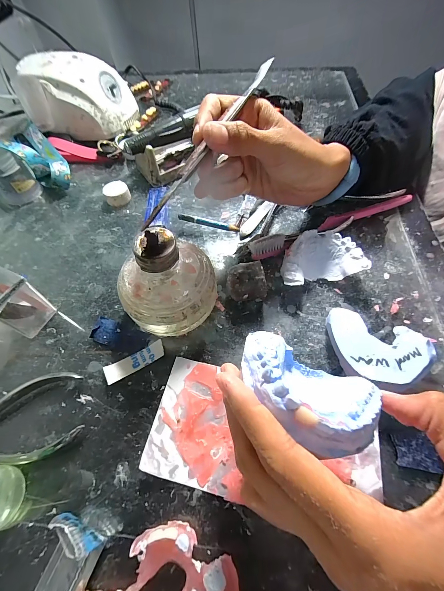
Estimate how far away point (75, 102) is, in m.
0.327
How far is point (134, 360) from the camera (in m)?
0.201
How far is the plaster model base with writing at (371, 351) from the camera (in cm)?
18.8
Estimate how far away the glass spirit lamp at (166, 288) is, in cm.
19.7
